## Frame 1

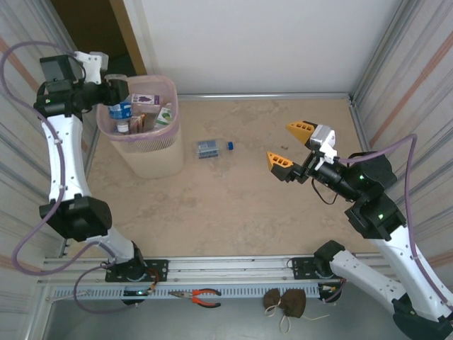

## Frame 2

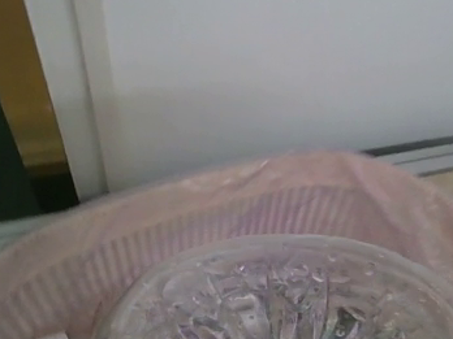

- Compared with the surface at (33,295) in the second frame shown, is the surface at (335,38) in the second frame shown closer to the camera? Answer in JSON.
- {"value": false}
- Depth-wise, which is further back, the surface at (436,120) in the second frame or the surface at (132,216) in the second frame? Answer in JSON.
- {"value": "surface at (436,120) in the second frame"}
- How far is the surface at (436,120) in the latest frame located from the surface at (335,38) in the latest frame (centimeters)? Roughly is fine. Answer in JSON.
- {"value_cm": 25}
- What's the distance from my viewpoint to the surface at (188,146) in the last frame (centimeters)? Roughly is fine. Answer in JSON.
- {"value_cm": 65}
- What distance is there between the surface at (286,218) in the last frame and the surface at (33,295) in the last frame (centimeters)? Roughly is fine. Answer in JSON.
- {"value_cm": 13}
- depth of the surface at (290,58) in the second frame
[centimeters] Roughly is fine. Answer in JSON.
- {"value_cm": 58}
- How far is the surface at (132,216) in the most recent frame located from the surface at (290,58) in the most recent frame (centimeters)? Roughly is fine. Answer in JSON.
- {"value_cm": 39}
